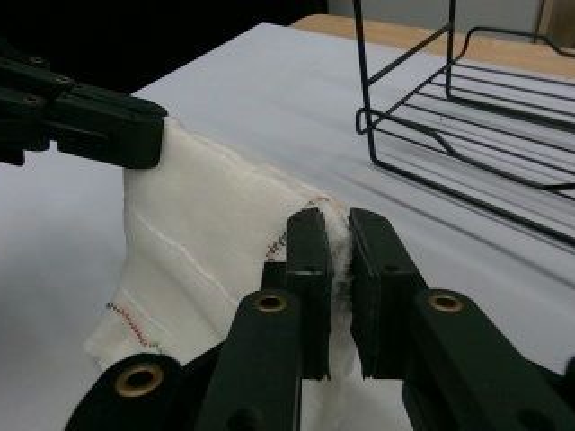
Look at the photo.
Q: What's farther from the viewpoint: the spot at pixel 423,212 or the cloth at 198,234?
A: The spot at pixel 423,212.
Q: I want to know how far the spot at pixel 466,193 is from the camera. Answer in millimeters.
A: 256 mm.
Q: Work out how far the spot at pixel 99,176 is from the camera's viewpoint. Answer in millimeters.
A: 368 mm.
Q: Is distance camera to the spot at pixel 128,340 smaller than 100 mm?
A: Nope.
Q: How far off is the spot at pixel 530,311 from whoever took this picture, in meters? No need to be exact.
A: 0.19 m.
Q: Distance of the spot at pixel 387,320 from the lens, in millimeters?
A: 76 mm.
